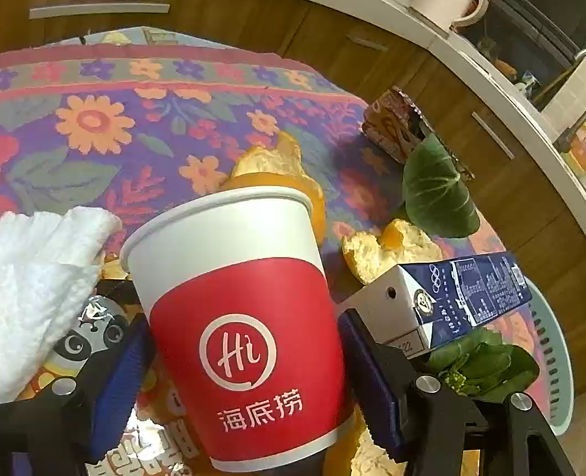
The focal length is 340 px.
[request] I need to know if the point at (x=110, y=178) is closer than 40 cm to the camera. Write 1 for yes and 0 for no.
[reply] 1
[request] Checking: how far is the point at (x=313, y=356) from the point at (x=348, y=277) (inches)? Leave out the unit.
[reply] 4.4
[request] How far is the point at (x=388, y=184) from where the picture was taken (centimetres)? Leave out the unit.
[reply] 27.6
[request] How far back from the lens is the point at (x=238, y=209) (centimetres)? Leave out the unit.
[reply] 8.5
